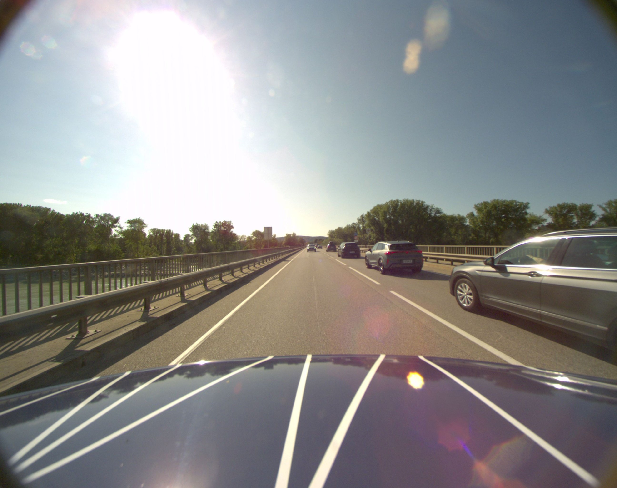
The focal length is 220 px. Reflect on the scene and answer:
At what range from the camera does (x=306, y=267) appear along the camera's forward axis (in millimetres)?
15611

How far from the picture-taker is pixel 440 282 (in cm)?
863

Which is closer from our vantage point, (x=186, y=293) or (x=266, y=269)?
(x=186, y=293)

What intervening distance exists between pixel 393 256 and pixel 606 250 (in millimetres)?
6843

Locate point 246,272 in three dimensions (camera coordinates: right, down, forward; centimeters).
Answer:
(-355, 146, 1219)

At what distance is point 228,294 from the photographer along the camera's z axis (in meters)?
7.69

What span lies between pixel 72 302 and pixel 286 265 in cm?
1391

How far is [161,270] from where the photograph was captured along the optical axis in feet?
22.7

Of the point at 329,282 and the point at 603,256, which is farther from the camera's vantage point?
the point at 329,282

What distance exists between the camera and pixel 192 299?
6.27 m

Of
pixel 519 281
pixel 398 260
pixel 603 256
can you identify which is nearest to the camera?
pixel 603 256

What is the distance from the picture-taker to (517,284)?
3356mm

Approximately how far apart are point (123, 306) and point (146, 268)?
113 inches

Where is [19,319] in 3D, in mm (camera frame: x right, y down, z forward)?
(-4687, 1174, 3499)

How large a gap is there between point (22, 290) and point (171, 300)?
2777mm

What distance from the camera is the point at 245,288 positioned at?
335 inches

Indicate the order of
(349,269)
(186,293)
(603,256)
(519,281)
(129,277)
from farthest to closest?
(349,269) → (186,293) → (129,277) → (519,281) → (603,256)

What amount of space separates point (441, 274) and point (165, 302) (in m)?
11.4

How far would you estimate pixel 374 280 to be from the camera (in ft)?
31.0

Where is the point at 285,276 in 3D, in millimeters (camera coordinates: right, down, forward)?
(-1252, 1582, 11374)

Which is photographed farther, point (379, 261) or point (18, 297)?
point (379, 261)

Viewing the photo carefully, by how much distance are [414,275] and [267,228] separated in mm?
18187

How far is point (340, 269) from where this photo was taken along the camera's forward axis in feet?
44.5
